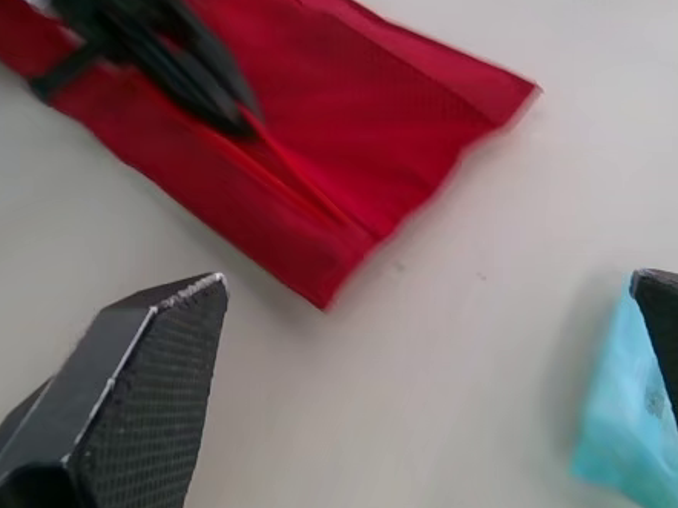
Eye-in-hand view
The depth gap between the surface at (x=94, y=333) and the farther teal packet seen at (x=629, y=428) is 13.2 cm.
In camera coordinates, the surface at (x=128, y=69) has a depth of 31.4 cm.
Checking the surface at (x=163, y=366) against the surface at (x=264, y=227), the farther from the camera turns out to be the surface at (x=264, y=227).
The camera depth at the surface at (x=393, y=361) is 24.5 cm.
